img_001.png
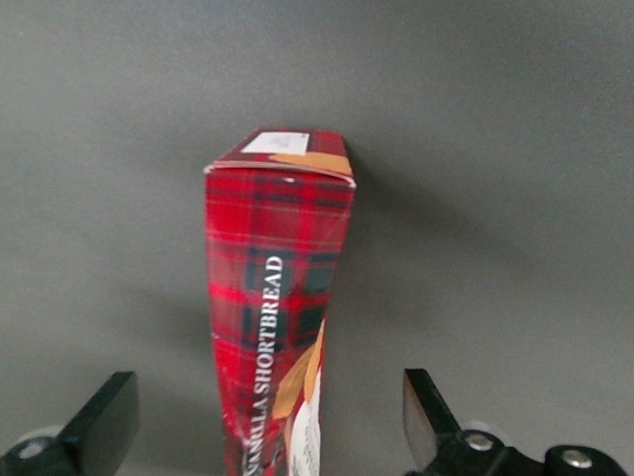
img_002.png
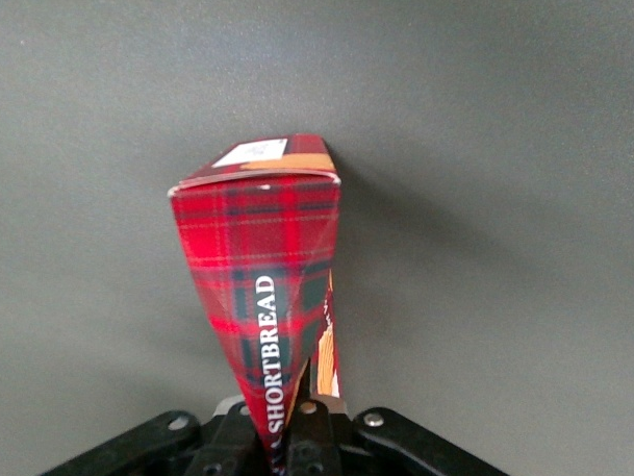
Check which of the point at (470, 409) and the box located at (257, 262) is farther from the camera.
the point at (470, 409)
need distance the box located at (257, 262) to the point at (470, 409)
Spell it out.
twenty centimetres
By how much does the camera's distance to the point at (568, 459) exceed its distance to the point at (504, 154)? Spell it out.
five centimetres
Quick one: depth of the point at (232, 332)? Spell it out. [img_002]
ten centimetres
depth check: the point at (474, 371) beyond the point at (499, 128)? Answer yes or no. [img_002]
yes
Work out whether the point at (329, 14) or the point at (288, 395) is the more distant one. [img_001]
the point at (329, 14)
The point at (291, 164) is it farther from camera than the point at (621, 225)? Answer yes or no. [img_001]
no
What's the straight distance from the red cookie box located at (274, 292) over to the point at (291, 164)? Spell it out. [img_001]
three centimetres
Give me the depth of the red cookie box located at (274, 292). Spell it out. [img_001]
twelve centimetres
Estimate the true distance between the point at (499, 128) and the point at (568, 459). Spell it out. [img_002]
twenty-one centimetres
